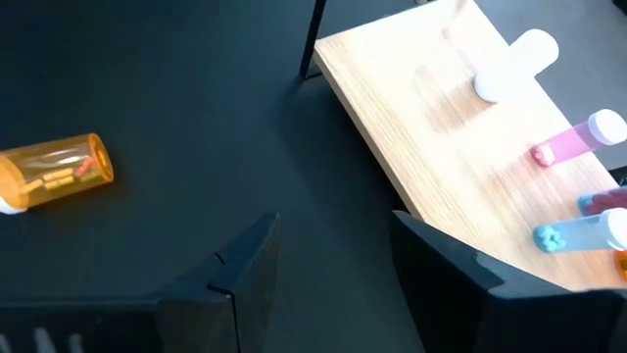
Please say if the pink bottle at (602, 131) is on the left or right of the tool.
right
How far to go forward till I'm level with the pink bottle at (602, 131) (meters)? Digits only.
0.133
Which horizontal and vertical shift centers the end effector on the white bottle at (532, 53) (meters)?
right: 0.163 and up: 0.057
How far is the pink bottle at (602, 131) from the tool's pointing line, up or down, in the wrist camera image (meters)?
up: 0.003
How far are you from the orange bottle at (51, 170)? Measure from the fingertips. (Unit: meters) Digits only.
0.229
